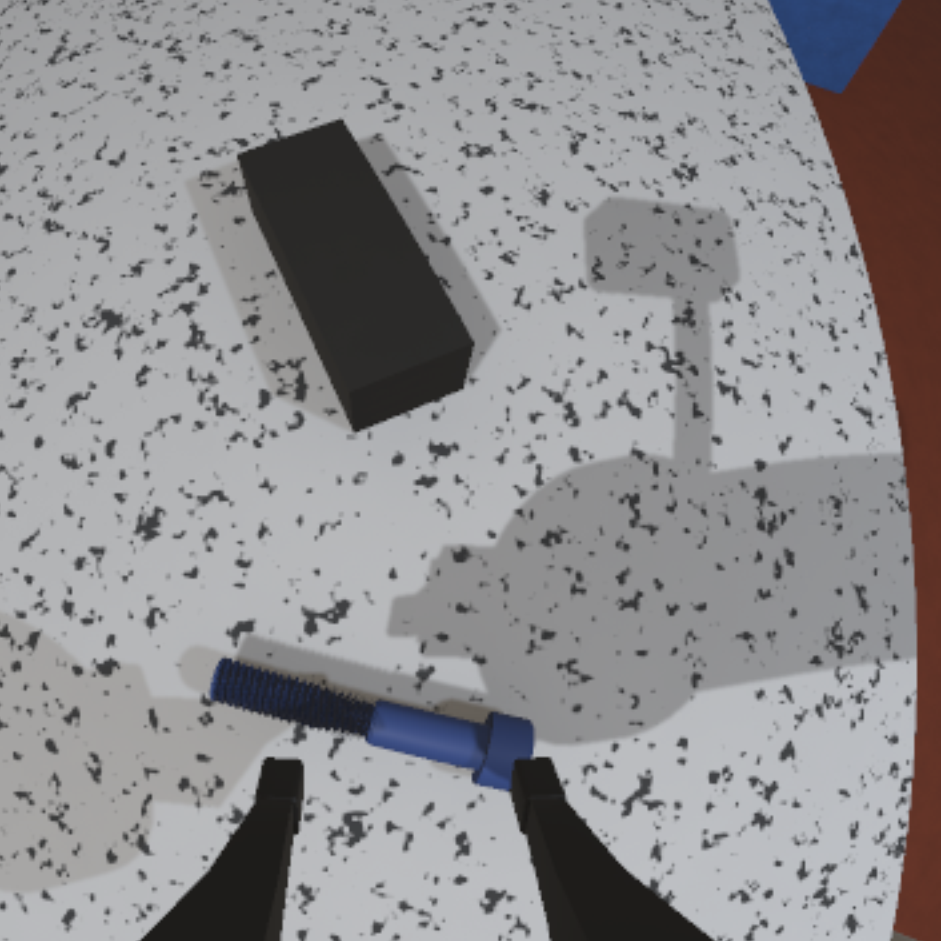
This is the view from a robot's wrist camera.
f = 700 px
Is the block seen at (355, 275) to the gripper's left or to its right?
left
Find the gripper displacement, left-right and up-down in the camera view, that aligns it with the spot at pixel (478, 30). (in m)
0.049 m right, 0.270 m up
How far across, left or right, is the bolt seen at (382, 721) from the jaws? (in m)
0.005 m left
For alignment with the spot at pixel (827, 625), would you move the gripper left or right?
right
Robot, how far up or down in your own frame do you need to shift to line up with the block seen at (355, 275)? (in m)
0.120 m up
